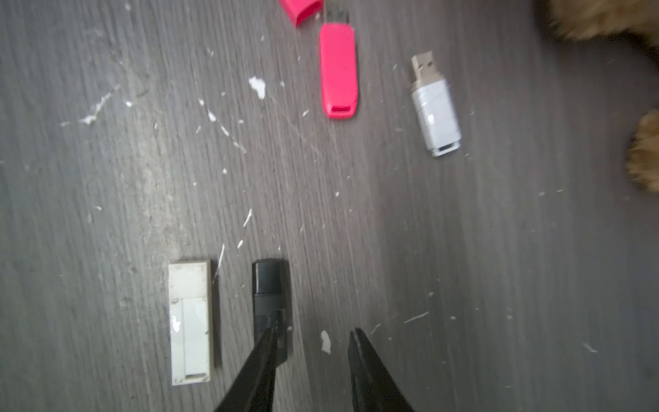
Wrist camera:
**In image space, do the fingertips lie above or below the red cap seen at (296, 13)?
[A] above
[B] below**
B

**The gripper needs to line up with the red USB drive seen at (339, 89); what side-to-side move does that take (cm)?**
1.0 cm to the right.

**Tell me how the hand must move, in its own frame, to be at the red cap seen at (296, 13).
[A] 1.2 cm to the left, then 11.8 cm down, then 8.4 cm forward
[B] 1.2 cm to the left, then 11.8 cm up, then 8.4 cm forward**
B

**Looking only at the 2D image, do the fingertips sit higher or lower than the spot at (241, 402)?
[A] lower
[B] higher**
B

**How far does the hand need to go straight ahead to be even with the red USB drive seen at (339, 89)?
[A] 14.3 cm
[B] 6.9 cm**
B

